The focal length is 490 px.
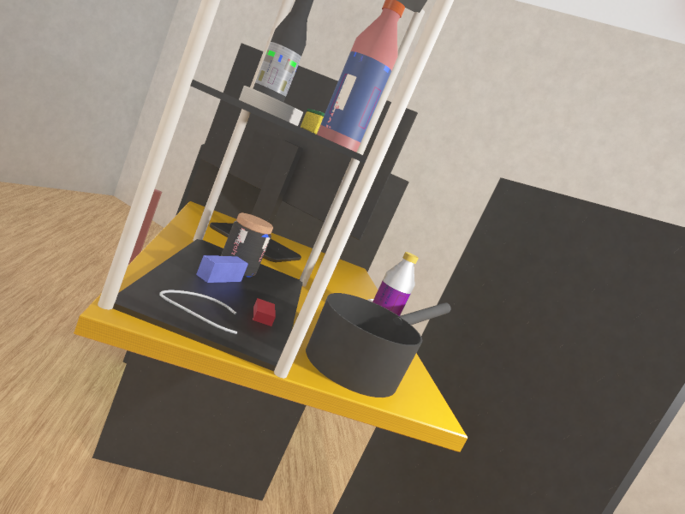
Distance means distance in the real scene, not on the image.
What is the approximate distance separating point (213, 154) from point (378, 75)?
0.78 metres

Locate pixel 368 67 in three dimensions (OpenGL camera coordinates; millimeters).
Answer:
(36, 261, -677)

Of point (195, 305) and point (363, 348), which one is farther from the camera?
point (195, 305)

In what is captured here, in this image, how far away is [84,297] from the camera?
261.3 cm

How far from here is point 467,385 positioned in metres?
1.33

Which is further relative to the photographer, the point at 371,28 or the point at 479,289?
the point at 479,289

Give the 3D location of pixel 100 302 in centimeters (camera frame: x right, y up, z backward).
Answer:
(-32.6, -6.2, -66.2)

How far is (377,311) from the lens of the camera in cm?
88.5

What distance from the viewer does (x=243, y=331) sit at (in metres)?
0.76

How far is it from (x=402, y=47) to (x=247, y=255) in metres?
0.54

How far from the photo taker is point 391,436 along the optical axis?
5.387ft

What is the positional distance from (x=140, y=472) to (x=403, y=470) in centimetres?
89.4

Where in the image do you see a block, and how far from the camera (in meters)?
[264, 312], 0.816 meters

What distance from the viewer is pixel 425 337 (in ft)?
5.49

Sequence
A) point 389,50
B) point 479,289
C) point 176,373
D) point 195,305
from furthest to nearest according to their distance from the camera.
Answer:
point 176,373 → point 479,289 → point 195,305 → point 389,50

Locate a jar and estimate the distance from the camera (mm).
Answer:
(248, 241), 965 mm

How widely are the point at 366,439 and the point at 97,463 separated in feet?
4.18

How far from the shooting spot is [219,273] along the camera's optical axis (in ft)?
2.94

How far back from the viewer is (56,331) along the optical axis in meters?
2.23
